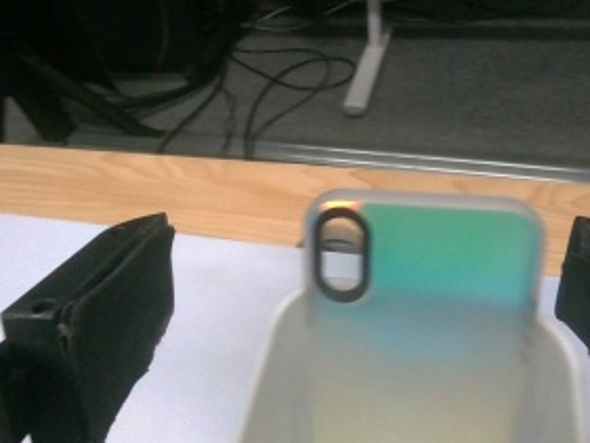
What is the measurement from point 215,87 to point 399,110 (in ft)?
2.157

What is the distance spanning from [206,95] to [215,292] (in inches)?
55.51

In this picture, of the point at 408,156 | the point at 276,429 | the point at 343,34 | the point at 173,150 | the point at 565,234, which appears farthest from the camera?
the point at 343,34

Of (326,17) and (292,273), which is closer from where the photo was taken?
(292,273)

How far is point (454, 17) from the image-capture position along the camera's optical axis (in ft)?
5.455

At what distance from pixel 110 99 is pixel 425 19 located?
3.819 ft

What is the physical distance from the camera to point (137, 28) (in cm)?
137.6

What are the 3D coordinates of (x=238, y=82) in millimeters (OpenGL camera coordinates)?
(-197, 488, -1607)

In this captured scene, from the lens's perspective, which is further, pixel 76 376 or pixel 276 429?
pixel 276 429

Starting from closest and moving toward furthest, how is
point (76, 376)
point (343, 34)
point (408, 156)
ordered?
point (76, 376) < point (408, 156) < point (343, 34)

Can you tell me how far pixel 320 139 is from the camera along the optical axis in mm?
1349

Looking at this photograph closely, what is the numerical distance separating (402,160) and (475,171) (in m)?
0.194

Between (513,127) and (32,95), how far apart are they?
1.416 meters

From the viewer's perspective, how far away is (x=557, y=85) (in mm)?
1334

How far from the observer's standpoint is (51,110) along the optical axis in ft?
4.781

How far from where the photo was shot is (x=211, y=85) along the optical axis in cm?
162.7

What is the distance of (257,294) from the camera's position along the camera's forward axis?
0.918 feet

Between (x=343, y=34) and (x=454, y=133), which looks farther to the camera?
(x=343, y=34)

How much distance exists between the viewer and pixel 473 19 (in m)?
1.636

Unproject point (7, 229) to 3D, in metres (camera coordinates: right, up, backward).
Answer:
(-0.216, -0.006, -0.353)

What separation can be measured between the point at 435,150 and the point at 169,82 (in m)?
0.962

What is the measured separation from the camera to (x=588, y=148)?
1.163m

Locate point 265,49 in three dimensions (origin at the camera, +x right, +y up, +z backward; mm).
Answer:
(-109, 651, -1717)
